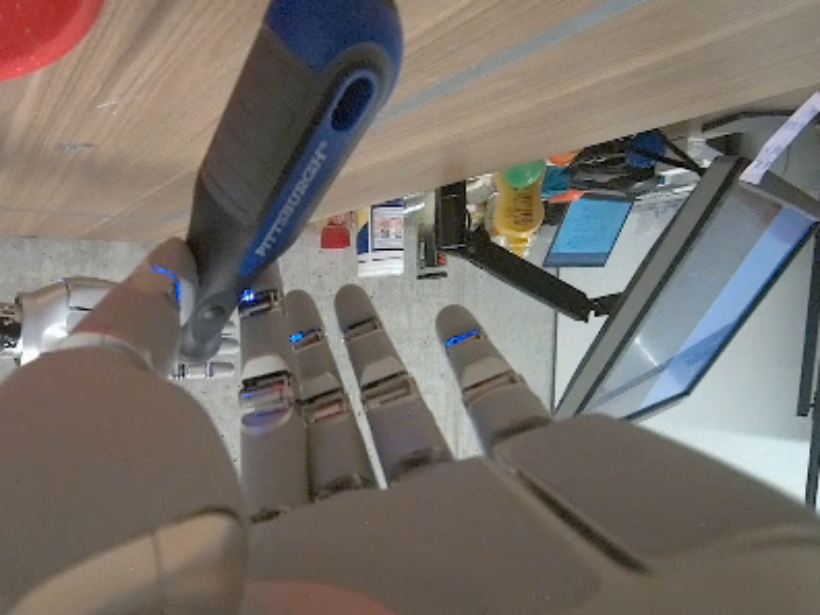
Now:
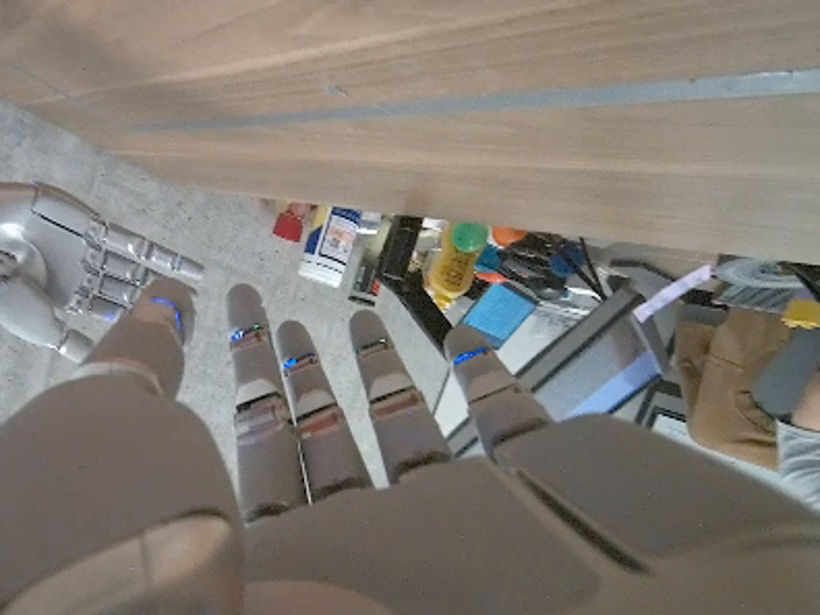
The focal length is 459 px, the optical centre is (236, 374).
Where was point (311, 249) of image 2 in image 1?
[364, 248]
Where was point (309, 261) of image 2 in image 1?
[365, 261]
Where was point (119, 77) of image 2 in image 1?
[147, 186]
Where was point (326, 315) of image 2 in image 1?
[400, 303]
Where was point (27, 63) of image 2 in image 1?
[74, 206]
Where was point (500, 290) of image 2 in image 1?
[582, 205]
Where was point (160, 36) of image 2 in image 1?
[171, 145]
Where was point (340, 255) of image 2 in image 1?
[395, 242]
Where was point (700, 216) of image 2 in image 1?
[770, 62]
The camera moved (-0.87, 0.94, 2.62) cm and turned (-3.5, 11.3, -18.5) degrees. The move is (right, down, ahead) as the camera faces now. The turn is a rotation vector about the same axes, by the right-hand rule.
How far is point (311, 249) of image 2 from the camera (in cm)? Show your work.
Same point in image 1: (364, 248)
Lens distortion: small, but non-square pixels can throw off triangulation
Depth ≈ 105.1 cm
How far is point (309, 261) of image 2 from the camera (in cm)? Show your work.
Same point in image 1: (365, 261)
Lens distortion: small, but non-square pixels can throw off triangulation
Depth ≈ 105.3 cm
